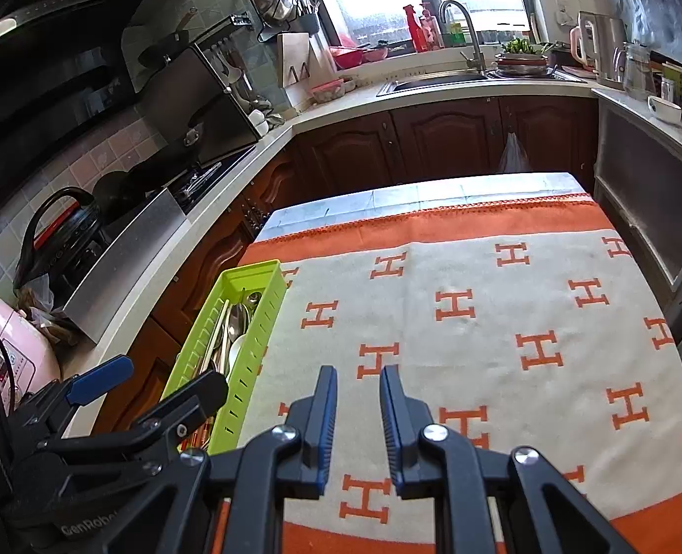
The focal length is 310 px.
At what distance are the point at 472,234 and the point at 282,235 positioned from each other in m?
0.356

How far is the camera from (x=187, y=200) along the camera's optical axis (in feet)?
2.279

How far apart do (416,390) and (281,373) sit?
16.3cm

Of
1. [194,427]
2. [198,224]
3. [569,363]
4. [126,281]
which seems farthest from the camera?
[198,224]

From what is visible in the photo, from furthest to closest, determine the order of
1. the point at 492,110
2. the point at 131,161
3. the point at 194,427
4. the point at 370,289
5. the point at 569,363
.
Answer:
the point at 131,161, the point at 492,110, the point at 370,289, the point at 569,363, the point at 194,427

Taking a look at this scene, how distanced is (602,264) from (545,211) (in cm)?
13.7

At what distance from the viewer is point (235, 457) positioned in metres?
0.071

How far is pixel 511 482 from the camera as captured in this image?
0.056 m

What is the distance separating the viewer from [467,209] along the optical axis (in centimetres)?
45.4

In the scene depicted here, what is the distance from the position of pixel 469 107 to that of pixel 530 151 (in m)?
0.264

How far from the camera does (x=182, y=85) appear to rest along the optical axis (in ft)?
2.629

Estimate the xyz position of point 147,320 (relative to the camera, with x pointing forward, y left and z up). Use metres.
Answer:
(0.467, 0.355, -0.073)

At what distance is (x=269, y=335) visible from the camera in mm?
398

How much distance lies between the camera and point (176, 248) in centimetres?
52.5

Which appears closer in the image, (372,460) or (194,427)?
(194,427)

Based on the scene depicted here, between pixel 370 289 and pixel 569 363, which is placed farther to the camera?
pixel 370 289

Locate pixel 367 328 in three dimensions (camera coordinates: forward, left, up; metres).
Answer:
(0.354, -0.032, -0.061)

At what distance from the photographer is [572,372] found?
0.220m

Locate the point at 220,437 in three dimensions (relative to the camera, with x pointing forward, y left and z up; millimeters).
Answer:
(269, 129, -166)

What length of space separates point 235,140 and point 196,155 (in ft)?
0.750

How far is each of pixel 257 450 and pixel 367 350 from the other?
0.269 m

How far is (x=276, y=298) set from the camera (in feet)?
1.395
